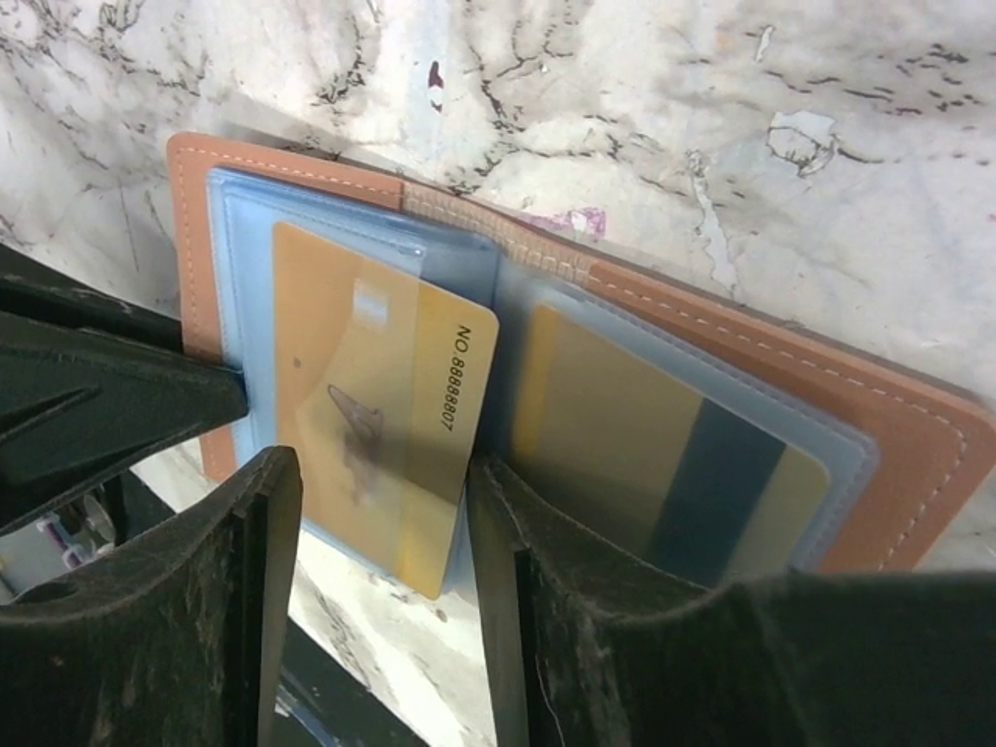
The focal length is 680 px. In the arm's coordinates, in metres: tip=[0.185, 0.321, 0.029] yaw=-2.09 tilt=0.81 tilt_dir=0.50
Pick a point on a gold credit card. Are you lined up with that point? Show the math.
Gold credit card: pixel (385, 341)
Going straight down, the gripper lands at: (392, 456)
Error right in the picture ≈ 0.001 m
Error up in the picture ≈ 0.029 m
Picture right, in the arm's axes = (cos(yaw), sin(yaw)) = (cos(-2.09), sin(-2.09)) = (-0.496, -0.868)
Picture up, in the arm's axes = (-sin(yaw), cos(yaw)) = (0.868, -0.496)
Move = error right · picture right + error up · picture up = 0.001 · (-0.496, -0.868) + 0.029 · (0.868, -0.496) = (0.025, -0.015) m
Goal = tip + move = (0.185, 0.321) + (0.025, -0.015) = (0.210, 0.306) m
Length of the move = √(0.025² + (-0.015)²) = 0.029 m
Lined up (within 0.02 m)? 0.029 ≥ 0.02, so no
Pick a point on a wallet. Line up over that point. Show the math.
Wallet: pixel (701, 427)
Going straight down, the gripper lands at: (392, 456)
Error right in the picture ≈ 0.061 m
Error up in the picture ≈ 0.029 m
Picture right, in the arm's axes = (cos(yaw), sin(yaw)) = (cos(-2.09), sin(-2.09)) = (-0.496, -0.868)
Picture up, in the arm's axes = (-sin(yaw), cos(yaw)) = (0.868, -0.496)
Move = error right · picture right + error up · picture up = 0.061 · (-0.496, -0.868) + 0.029 · (0.868, -0.496) = (-0.005, -0.067) m
Goal = tip + move = (0.185, 0.321) + (-0.005, -0.067) = (0.180, 0.254) m
Length of the move = √((-0.005)² + (-0.067)²) = 0.067 m
Lined up before moving (within 0.02 m)? 0.067 ≥ 0.02, so no
